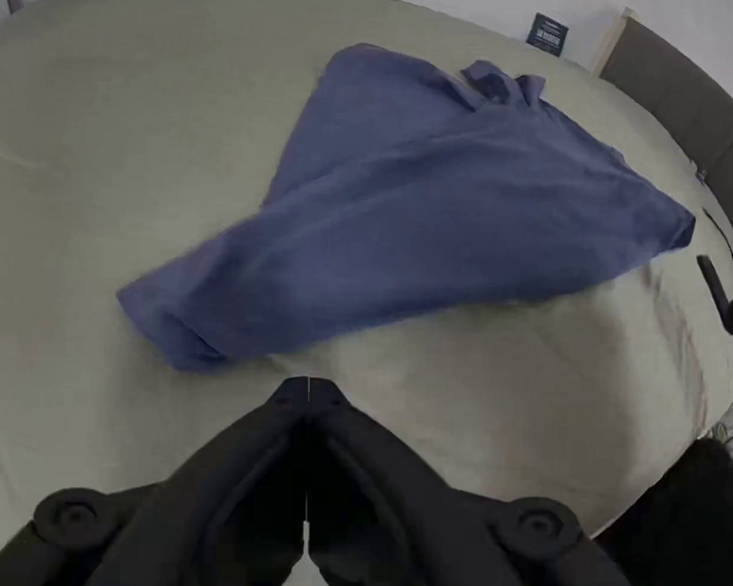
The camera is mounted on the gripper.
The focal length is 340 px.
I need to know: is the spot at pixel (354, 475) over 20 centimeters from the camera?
no
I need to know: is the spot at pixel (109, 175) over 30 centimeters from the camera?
no
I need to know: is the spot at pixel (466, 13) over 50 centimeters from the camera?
yes
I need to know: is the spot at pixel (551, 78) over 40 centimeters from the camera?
yes
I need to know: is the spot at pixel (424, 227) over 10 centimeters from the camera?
yes
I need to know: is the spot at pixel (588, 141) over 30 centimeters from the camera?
yes
